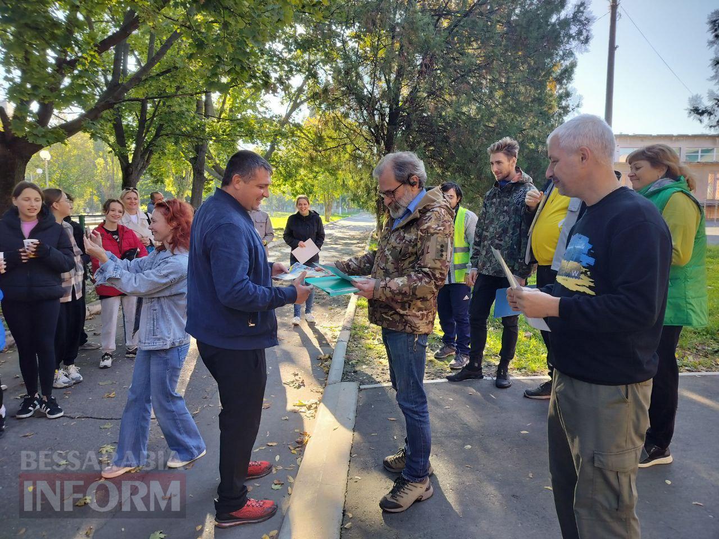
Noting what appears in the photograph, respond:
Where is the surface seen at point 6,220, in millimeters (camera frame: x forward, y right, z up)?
(4215, -3272, 456)

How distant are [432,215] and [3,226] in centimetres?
398

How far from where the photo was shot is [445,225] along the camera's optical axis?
8.94ft

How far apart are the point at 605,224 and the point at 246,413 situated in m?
2.16

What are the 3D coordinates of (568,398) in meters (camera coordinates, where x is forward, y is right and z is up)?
(1.94, 0.89, -0.55)

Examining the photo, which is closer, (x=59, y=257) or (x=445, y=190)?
(x=59, y=257)

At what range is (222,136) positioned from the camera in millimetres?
14711

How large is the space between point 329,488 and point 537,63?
12520mm

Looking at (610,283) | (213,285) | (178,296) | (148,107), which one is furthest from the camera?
(148,107)

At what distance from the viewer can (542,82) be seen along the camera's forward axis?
12.3 m

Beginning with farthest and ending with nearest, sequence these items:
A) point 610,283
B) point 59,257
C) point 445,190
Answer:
point 445,190 > point 59,257 > point 610,283

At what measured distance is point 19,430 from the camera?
411cm

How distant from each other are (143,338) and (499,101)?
446 inches

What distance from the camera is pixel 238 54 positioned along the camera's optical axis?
5.69 m

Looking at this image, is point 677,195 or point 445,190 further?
point 445,190

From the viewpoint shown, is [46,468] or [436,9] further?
[436,9]

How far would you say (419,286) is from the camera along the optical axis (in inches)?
104

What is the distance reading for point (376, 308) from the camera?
2920 millimetres

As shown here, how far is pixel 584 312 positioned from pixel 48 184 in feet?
155

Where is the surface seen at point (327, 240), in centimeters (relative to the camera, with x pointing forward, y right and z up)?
(2656, -185, 169)

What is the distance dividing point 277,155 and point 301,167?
4.94 m

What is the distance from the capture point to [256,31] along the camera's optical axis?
5.47 metres

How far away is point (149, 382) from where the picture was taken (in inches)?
134
